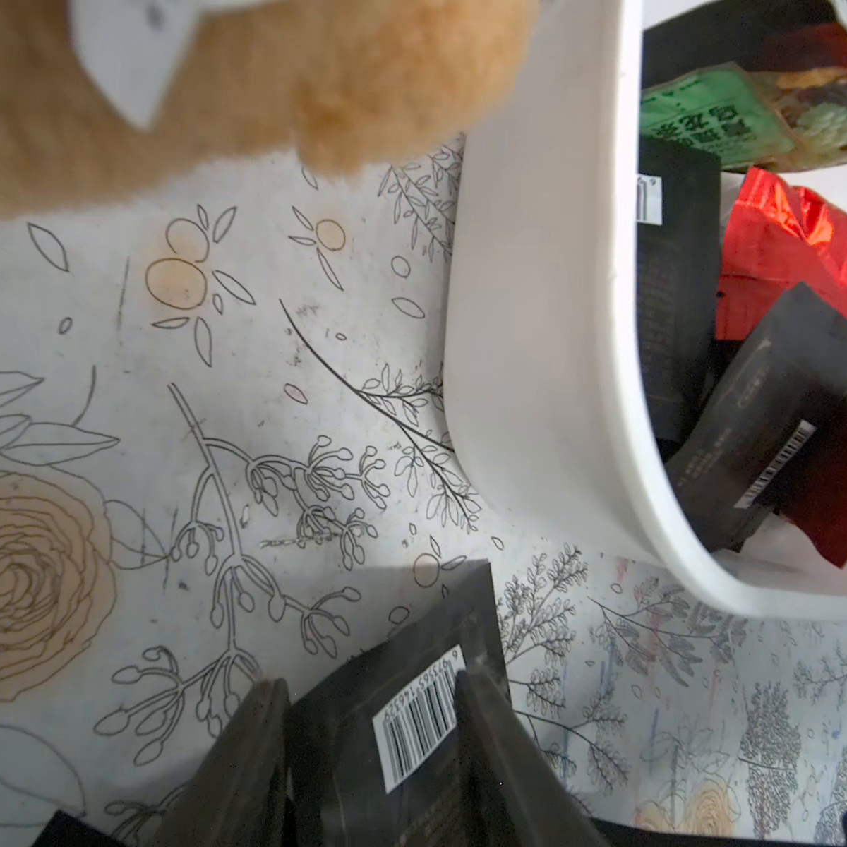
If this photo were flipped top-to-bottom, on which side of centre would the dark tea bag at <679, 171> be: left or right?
right
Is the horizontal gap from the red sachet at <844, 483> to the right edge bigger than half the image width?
no
